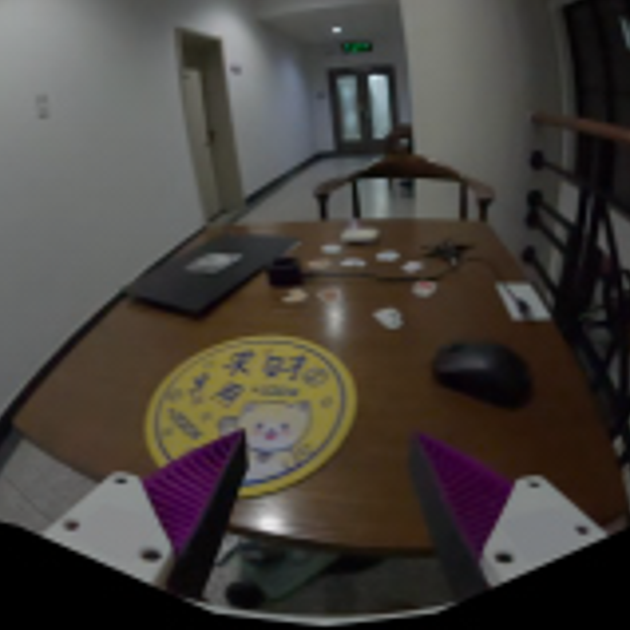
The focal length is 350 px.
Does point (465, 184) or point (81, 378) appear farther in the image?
point (465, 184)

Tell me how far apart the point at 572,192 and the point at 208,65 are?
13.337ft

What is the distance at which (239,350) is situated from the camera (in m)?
0.420

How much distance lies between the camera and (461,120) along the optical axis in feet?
4.278

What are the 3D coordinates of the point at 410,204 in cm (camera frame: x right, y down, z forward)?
(106.1, -124.6, 365.7)

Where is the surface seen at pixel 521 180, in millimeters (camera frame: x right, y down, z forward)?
(935, -615, 1290)

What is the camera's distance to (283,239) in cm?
72.6

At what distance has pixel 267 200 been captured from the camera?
430.3 cm

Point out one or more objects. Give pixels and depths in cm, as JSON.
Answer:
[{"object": "glazed door", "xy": [362, 101], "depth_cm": 578.7}]

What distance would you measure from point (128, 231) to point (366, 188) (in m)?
3.281

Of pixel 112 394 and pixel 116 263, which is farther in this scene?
pixel 116 263

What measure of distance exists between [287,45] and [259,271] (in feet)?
19.147

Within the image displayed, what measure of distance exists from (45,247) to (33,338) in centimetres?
51.4

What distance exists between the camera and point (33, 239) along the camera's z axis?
137.9 cm

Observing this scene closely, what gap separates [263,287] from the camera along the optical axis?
55.8 centimetres

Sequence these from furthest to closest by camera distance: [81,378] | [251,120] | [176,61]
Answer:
1. [251,120]
2. [176,61]
3. [81,378]

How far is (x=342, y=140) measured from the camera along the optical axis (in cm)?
635.7

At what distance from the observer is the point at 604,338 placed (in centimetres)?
188.1
